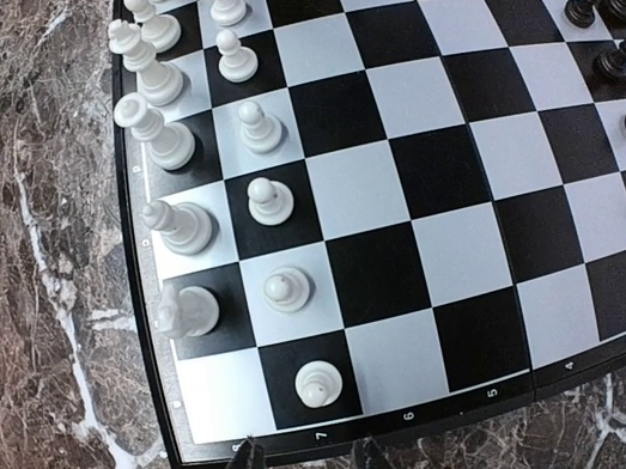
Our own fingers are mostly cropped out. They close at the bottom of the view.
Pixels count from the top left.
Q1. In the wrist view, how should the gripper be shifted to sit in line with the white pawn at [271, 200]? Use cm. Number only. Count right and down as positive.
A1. [-1, -5]

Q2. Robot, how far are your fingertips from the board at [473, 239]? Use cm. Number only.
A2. 9

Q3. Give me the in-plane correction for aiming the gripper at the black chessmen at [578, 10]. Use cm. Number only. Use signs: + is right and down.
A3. [12, -13]

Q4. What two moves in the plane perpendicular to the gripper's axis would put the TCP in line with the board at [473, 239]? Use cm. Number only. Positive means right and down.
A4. [6, -3]

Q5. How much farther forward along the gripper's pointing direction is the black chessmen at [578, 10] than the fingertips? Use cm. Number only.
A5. 11

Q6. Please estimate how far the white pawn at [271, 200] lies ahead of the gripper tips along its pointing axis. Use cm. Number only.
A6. 6

